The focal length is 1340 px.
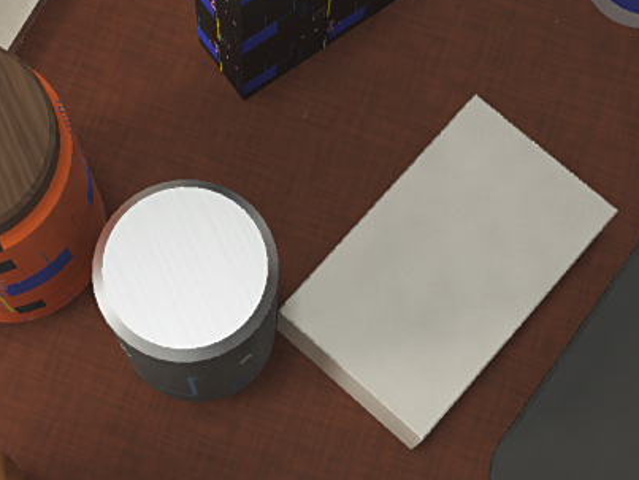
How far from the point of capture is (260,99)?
24.25 inches

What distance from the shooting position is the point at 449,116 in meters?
0.618

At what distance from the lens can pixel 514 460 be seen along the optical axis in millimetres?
572

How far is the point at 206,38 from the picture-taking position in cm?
60.2

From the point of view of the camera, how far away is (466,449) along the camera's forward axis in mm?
582

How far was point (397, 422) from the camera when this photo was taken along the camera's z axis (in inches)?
21.68
